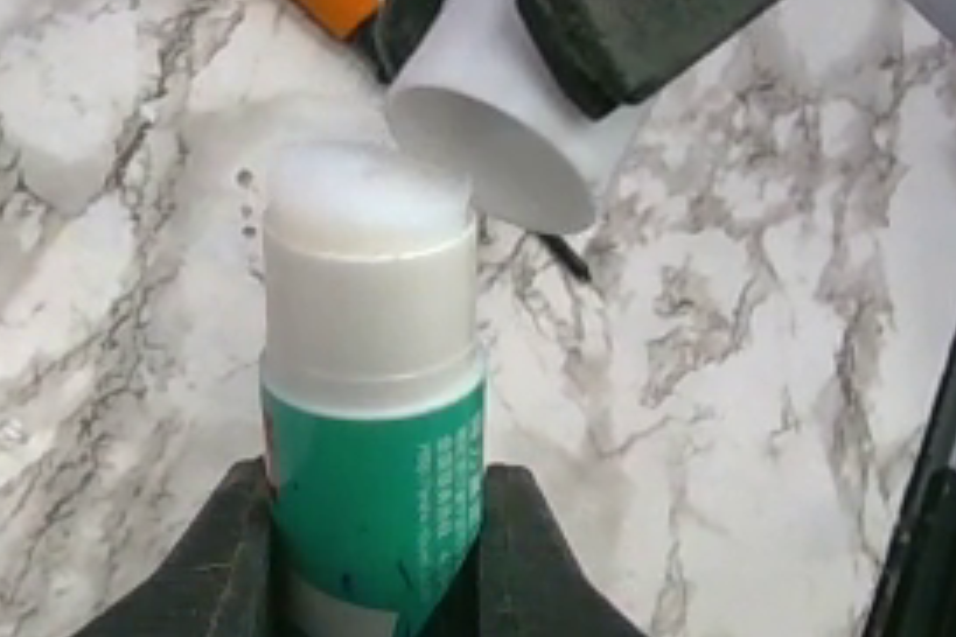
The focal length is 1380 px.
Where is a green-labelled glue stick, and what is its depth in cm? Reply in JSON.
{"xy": [376, 376], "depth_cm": 10.8}
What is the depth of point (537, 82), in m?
0.108
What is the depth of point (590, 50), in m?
0.103
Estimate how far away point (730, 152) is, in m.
0.585
